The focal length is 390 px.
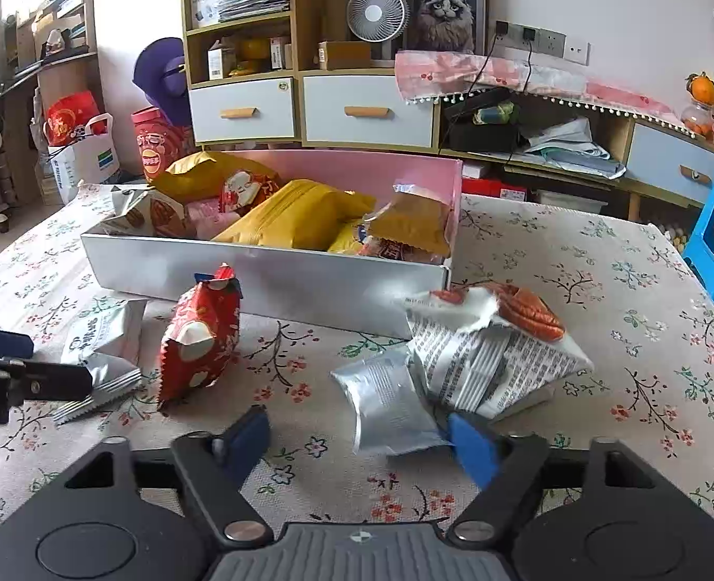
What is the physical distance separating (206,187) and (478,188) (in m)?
0.907

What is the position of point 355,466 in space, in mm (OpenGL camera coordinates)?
(-1, -69, -144)

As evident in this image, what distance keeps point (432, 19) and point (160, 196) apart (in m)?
1.166

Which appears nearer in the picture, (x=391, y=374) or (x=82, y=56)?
(x=391, y=374)

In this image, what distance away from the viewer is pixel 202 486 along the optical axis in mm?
66

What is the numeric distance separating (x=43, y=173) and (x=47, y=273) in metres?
1.787

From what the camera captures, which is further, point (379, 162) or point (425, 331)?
point (379, 162)

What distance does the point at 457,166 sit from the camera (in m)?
0.321

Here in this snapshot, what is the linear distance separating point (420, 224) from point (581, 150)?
97.4cm

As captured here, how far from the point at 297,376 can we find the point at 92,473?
0.404 ft

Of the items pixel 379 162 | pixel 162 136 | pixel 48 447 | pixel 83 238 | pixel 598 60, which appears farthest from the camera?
pixel 162 136

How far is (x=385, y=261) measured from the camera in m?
0.182

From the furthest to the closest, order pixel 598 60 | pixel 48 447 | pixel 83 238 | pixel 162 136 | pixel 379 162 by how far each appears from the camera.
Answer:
1. pixel 162 136
2. pixel 598 60
3. pixel 379 162
4. pixel 83 238
5. pixel 48 447

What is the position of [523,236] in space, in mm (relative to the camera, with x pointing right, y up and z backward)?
(141, 48, -311)

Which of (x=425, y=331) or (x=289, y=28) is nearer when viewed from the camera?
(x=425, y=331)

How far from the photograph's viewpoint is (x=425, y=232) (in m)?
0.194

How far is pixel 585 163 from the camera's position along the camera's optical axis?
35.16 inches

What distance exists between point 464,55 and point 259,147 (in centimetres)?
71.8

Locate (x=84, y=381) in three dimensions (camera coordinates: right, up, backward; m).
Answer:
(-0.132, -0.041, -0.153)

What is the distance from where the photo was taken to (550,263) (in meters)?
0.277

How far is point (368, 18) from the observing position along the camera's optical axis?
3.127 feet

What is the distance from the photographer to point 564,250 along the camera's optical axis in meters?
0.295

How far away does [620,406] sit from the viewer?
0.162m
